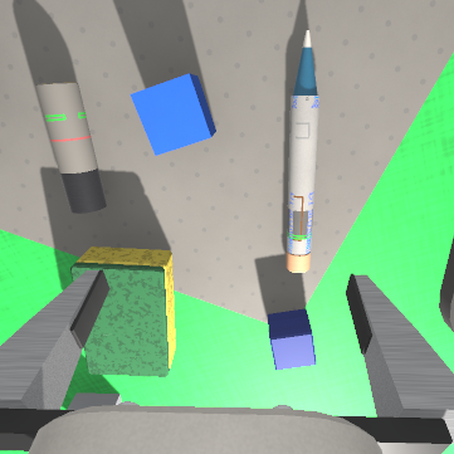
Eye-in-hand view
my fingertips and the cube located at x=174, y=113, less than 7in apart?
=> yes
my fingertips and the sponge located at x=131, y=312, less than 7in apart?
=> yes
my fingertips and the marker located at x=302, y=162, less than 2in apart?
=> no
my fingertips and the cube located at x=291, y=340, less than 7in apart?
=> yes
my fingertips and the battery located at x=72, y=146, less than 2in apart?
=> no
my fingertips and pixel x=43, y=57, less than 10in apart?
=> yes
